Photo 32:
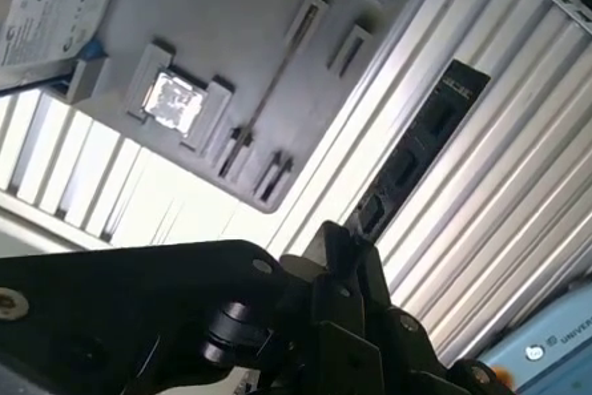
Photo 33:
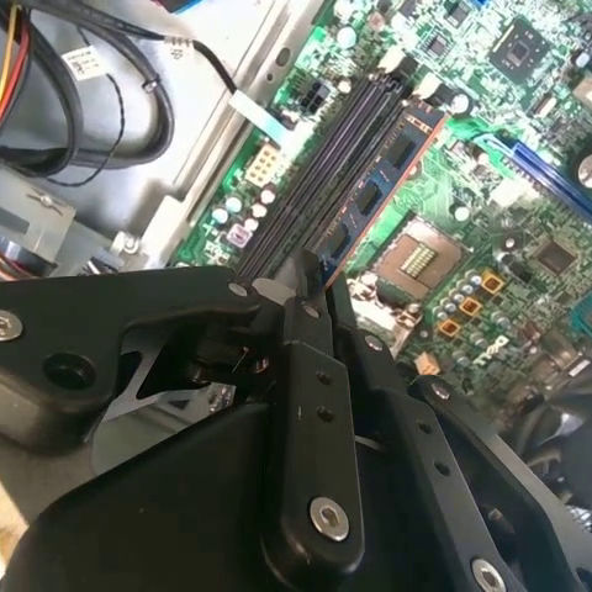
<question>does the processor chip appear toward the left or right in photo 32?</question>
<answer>left</answer>
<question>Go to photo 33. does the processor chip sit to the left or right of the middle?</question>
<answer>right</answer>
